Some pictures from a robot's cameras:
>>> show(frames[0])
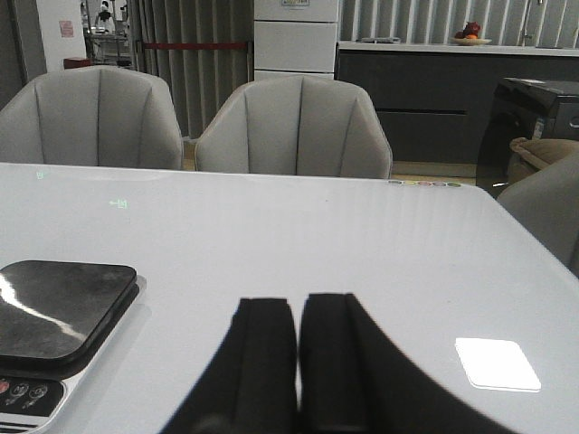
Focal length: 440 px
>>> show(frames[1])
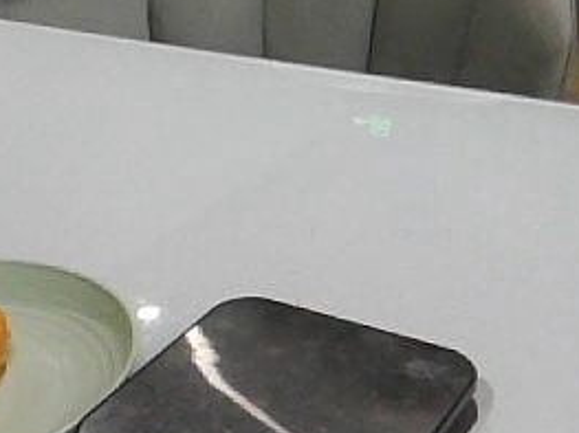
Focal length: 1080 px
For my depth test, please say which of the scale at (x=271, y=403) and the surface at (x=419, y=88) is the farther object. The surface at (x=419, y=88) is further away.
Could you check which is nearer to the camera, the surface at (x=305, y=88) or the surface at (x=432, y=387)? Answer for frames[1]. The surface at (x=432, y=387).
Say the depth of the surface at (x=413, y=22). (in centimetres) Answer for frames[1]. Roughly 123.5 cm from the viewpoint.
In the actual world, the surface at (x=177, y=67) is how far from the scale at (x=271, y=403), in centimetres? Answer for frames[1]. About 60.6 cm, straight-line.
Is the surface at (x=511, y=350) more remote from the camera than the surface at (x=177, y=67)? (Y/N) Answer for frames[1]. N.
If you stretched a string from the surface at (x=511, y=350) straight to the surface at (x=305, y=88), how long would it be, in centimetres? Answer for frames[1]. Best guess: 43.7 cm.
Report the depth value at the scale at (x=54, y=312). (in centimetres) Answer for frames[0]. 38.7 cm.
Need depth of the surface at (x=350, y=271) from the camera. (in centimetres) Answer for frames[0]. Depth: 54.3 cm.
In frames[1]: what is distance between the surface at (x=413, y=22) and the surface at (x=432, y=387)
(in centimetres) 82.3 cm
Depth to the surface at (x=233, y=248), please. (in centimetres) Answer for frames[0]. About 59.3 cm from the camera.
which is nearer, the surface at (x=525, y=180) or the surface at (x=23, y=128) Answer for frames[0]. The surface at (x=525, y=180), I think.
